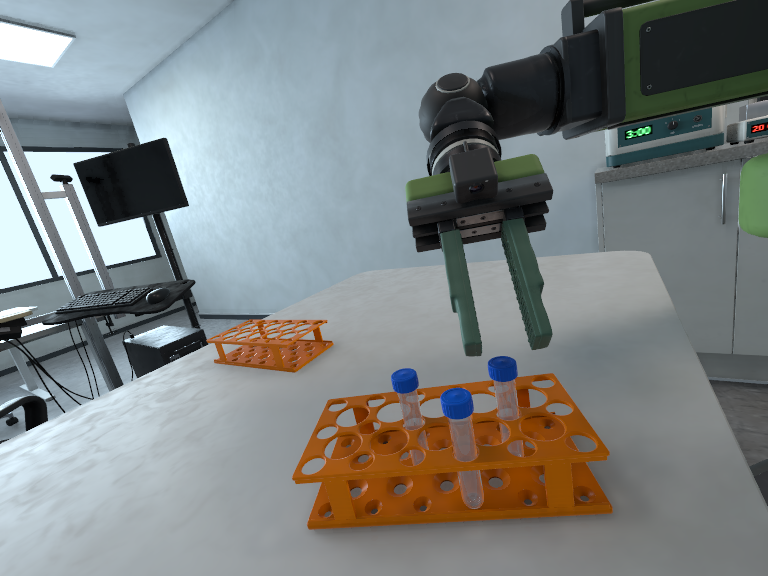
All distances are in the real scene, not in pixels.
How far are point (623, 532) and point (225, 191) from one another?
3833 mm

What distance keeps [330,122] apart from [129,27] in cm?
184.5

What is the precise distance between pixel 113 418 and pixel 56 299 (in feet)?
16.594

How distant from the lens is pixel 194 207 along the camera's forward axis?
12.446ft

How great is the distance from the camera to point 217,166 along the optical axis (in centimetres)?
338.2

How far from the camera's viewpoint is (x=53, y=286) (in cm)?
408.5

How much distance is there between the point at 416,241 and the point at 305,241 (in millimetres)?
2889

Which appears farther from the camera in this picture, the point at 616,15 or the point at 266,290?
the point at 266,290

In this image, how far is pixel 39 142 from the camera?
4.030 metres

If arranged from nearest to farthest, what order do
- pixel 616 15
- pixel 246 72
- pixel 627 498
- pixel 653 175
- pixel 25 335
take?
1. pixel 627 498
2. pixel 616 15
3. pixel 653 175
4. pixel 25 335
5. pixel 246 72

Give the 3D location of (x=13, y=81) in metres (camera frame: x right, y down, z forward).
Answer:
(-3.402, -1.896, 3.146)

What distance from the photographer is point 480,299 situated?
0.661 m

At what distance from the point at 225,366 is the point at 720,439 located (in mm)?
624

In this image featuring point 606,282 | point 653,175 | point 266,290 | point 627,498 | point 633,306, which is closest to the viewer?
point 627,498

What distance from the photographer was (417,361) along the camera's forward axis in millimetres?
467

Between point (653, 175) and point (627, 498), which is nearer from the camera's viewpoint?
point (627, 498)

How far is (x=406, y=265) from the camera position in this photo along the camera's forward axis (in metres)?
2.609

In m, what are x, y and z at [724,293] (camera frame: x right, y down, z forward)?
(1.252, 0.020, 1.260)

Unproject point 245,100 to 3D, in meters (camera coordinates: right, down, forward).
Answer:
(-1.185, -1.604, 2.931)

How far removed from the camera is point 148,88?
3564mm

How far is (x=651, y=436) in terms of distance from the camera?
267 millimetres

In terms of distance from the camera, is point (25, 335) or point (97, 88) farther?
point (97, 88)

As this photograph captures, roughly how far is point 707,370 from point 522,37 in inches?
71.28
